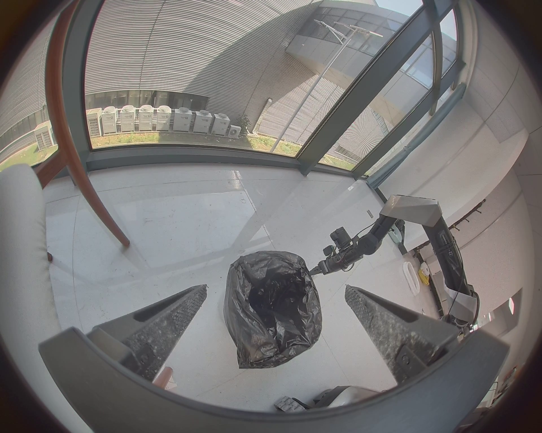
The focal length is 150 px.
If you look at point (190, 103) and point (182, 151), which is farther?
point (182, 151)

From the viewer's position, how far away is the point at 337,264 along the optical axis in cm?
41.5

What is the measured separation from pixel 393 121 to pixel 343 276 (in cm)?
206.3

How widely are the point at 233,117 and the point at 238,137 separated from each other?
13.3 centimetres

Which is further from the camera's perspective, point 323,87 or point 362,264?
point 362,264

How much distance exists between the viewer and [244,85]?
1.806 feet

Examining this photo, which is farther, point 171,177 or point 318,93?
point 318,93

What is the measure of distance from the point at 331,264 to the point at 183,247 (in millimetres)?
512

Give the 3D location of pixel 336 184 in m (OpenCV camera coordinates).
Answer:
(0.752, -0.368, 1.564)

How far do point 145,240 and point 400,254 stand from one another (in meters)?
2.618

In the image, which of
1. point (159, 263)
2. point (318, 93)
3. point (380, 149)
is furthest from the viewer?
point (380, 149)

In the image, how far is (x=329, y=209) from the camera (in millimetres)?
1143

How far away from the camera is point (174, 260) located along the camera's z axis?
0.440 metres

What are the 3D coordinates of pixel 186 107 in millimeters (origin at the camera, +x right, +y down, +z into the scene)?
(-383, -498, 514)

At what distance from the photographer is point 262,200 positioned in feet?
2.674

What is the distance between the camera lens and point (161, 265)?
0.409 m

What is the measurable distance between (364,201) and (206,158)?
6.384ft

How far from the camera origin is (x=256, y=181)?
88.5cm

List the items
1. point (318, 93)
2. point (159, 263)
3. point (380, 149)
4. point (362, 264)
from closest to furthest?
point (159, 263), point (318, 93), point (362, 264), point (380, 149)

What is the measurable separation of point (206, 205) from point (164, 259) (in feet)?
0.961

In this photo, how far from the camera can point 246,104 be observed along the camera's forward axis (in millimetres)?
645

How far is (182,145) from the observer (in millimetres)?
652

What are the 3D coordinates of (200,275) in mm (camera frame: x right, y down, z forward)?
(-246, 206, 458)
